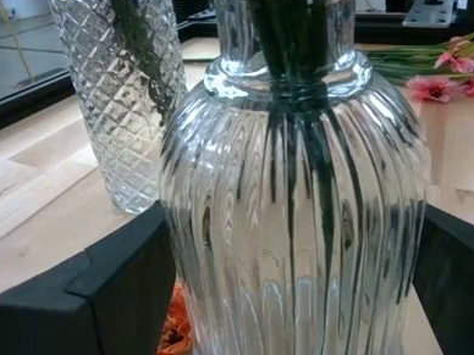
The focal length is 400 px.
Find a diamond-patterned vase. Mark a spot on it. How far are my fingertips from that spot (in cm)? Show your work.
Where the fingertips would meet: at (293, 217), depth ≈ 11.0 cm
Diamond-patterned vase: at (113, 11), depth ≈ 16.9 cm
Ahead = object depth − fingertip depth = 16.9 − 11.0 = 5.9 cm
Right of the fingertips ≈ -7.2 cm
Down from the fingertips ≈ -7.8 cm
Straight-line distance = √(ahead² + right² + down²) = √(5.9² + (-7.2)² + (-7.8)²) = 12.1 cm
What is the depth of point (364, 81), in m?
0.078
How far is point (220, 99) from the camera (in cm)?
7.8
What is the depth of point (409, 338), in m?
0.141
